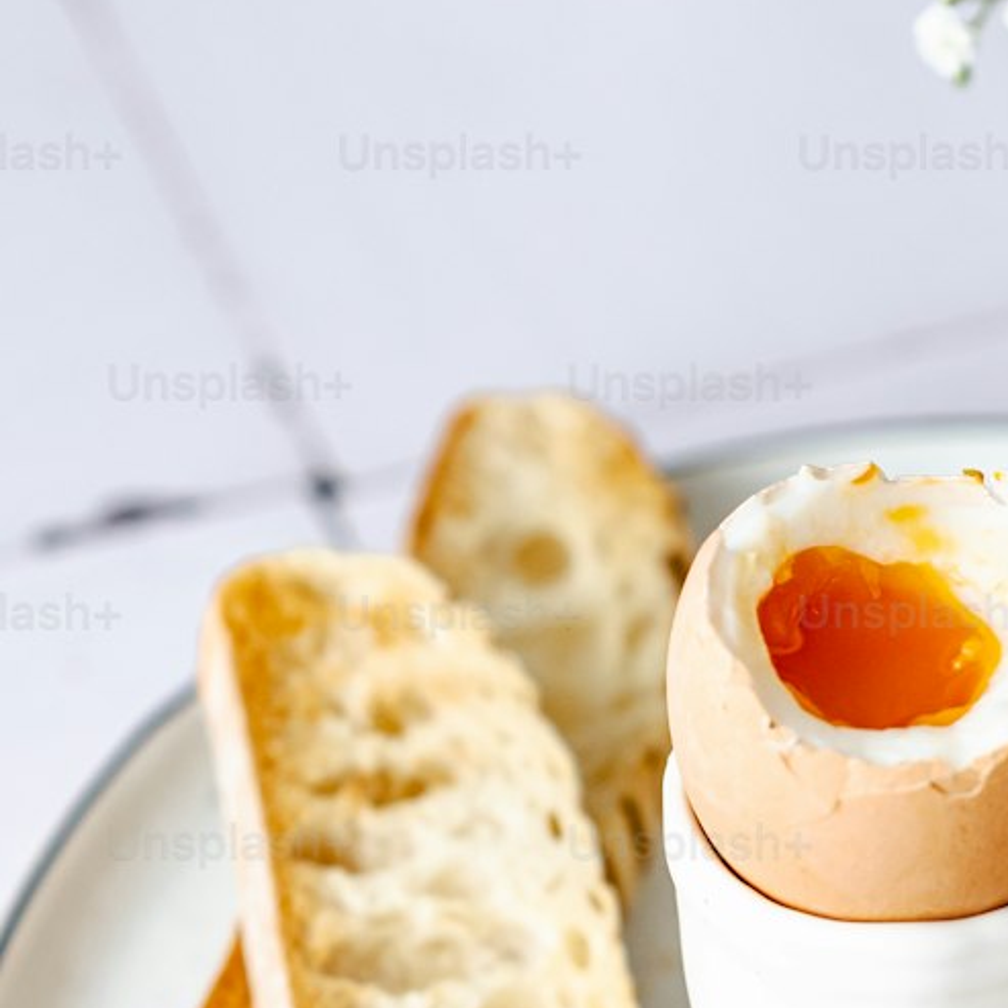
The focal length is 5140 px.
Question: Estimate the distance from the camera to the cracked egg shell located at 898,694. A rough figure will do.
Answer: 48 centimeters

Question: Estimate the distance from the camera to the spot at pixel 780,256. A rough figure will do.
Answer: 69 centimeters

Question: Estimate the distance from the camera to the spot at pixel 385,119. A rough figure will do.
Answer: 71 centimeters

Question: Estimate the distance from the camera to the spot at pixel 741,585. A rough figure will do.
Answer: 47 centimeters

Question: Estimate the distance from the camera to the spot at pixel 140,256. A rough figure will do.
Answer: 69 centimeters

